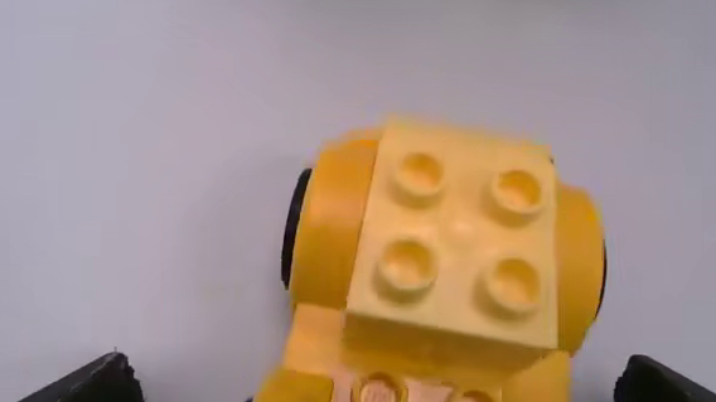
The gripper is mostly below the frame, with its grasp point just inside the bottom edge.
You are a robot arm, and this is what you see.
Straight-line range from the fingertips to the studded car @ 448,320: 1.4 inches.
